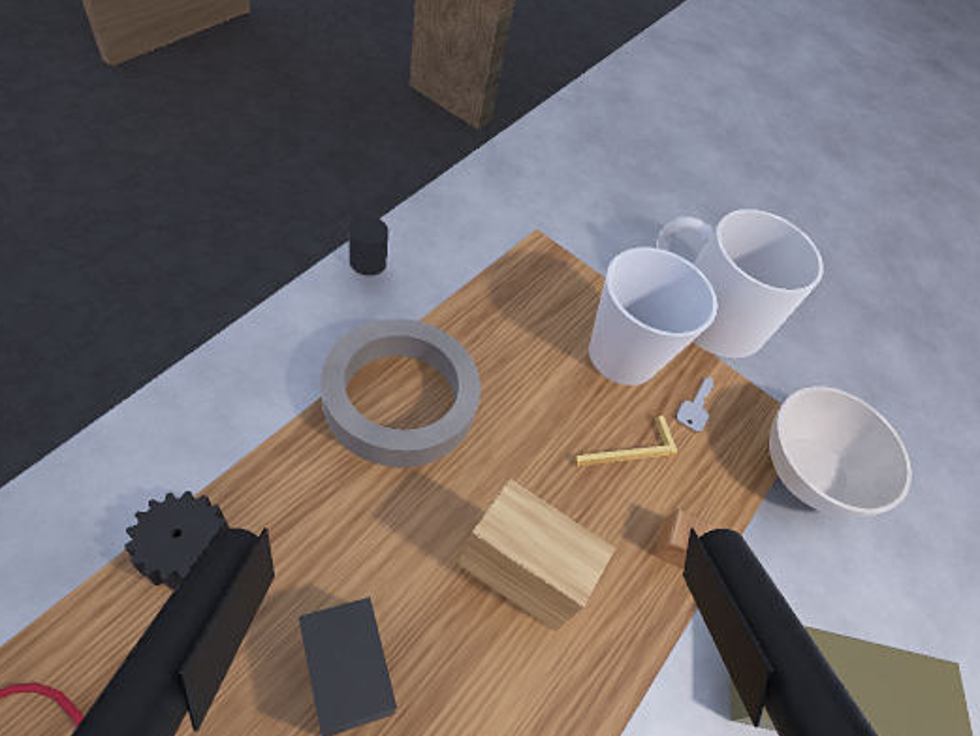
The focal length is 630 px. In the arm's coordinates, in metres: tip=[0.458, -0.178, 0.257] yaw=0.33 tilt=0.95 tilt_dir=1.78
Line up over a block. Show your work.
Block: pixel (347, 667)
Going straight down, the gripper lands at: (397, 719)
Error right in the image ≈ -0.028 m
Error up in the image ≈ 0.020 m
Image right, in the arm's axes = (cos(yaw), sin(yaw)) = (cos(0.33), sin(0.33)) = (0.946, 0.324)
Image up, in the arm's axes = (-sin(yaw), cos(yaw)) = (-0.324, 0.946)
Move = error right · image right + error up · image up = -0.028 · (0.946, 0.324) + 0.020 · (-0.324, 0.946) = (-0.033, 0.010) m
Goal = tip + move = (0.458, -0.178) + (-0.033, 0.010) = (0.425, -0.168) m
Length of the move = √((-0.033)² + 0.010²) = 0.034 m
Already lined up (within 0.02 m)? 0.034 ≥ 0.02, so no
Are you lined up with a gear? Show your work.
Gear: pixel (172, 535)
Going straight down, the gripper lands at: (397, 719)
Error right in the image ≈ -0.131 m
Error up in the image ≈ 0.089 m
Image right, in the arm's axes = (cos(yaw), sin(yaw)) = (cos(0.33), sin(0.33)) = (0.946, 0.324)
Image up, in the arm's axes = (-sin(yaw), cos(yaw)) = (-0.324, 0.946)
Move = error right · image right + error up · image up = -0.131 · (0.946, 0.324) + 0.089 · (-0.324, 0.946) = (-0.153, 0.042) m
Goal = tip + move = (0.458, -0.178) + (-0.153, 0.042) = (0.305, -0.136) m
Length of the move = √((-0.153)² + 0.042²) = 0.159 m
Lined up (within 0.02 m)? 0.159 ≥ 0.02, so no
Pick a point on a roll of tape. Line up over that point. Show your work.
Roll of tape: pixel (405, 345)
Going straight down, the gripper lands at: (397, 719)
Error right in the image ≈ -0.013 m
Error up in the image ≈ 0.242 m
Image right, in the arm's axes = (cos(yaw), sin(yaw)) = (cos(0.33), sin(0.33)) = (0.946, 0.324)
Image up, in the arm's axes = (-sin(yaw), cos(yaw)) = (-0.324, 0.946)
Move = error right · image right + error up · image up = -0.013 · (0.946, 0.324) + 0.242 · (-0.324, 0.946) = (-0.091, 0.225) m
Goal = tip + move = (0.458, -0.178) + (-0.091, 0.225) = (0.367, 0.047) m
Length of the move = √((-0.091)² + 0.225²) = 0.243 m
Already lined up (within 0.02 m)? 0.243 ≥ 0.02, so no
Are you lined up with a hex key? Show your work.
Hex key: pixel (634, 452)
Going straight down, the gripper lands at: (397, 719)
Error right in the image ≈ 0.155 m
Error up in the image ≈ 0.175 m
Image right, in the arm's axes = (cos(yaw), sin(yaw)) = (cos(0.33), sin(0.33)) = (0.946, 0.324)
Image up, in the arm's axes = (-sin(yaw), cos(yaw)) = (-0.324, 0.946)
Move = error right · image right + error up · image up = 0.155 · (0.946, 0.324) + 0.175 · (-0.324, 0.946) = (0.090, 0.216) m
Goal = tip + move = (0.458, -0.178) + (0.090, 0.216) = (0.548, 0.038) m
Length of the move = √(0.090² + 0.216²) = 0.234 m
Lined up (within 0.02 m)? 0.234 ≥ 0.02, so no
